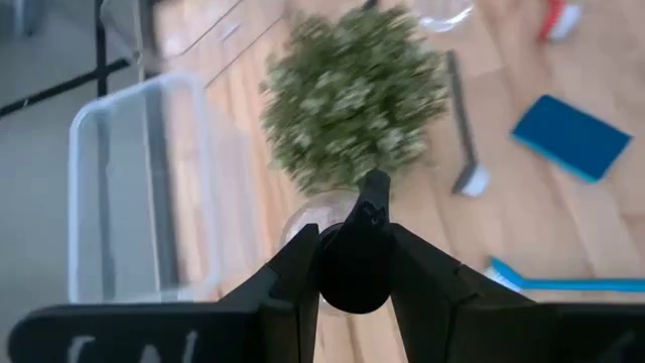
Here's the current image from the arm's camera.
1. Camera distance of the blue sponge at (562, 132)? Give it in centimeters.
38 centimeters
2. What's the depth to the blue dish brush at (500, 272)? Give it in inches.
14 inches
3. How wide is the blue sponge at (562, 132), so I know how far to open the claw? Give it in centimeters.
7 centimeters
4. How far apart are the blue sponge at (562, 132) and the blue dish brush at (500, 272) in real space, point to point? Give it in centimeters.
18 centimeters
